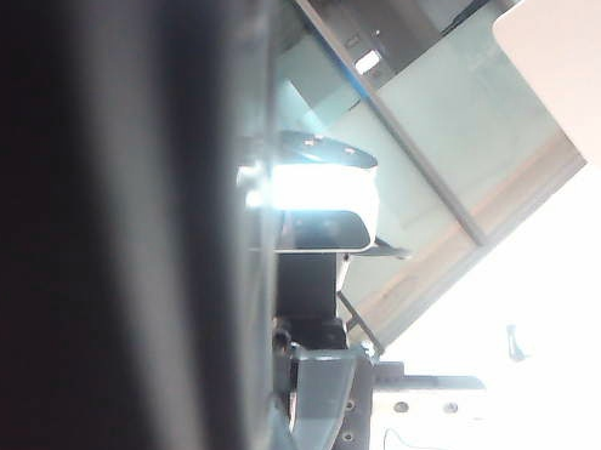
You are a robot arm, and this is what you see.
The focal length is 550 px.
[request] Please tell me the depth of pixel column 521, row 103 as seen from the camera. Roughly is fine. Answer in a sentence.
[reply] It's about 3.4 m away.
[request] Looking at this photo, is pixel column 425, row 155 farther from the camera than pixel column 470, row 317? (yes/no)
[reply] yes
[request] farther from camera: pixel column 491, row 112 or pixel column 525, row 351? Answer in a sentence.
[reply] That would be pixel column 491, row 112.
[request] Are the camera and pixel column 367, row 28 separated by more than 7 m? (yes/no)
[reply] no
